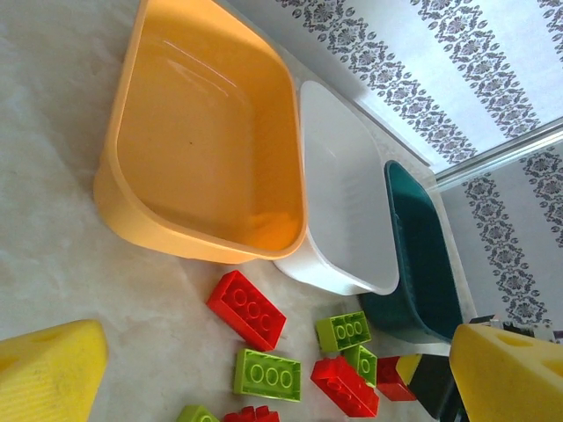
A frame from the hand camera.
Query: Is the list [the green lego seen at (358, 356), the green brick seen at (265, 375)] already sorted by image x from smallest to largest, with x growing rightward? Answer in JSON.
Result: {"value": "no"}
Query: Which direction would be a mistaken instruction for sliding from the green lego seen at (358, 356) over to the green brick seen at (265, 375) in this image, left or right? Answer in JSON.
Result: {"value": "right"}
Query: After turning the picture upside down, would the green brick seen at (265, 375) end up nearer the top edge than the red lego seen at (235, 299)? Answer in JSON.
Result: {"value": "yes"}
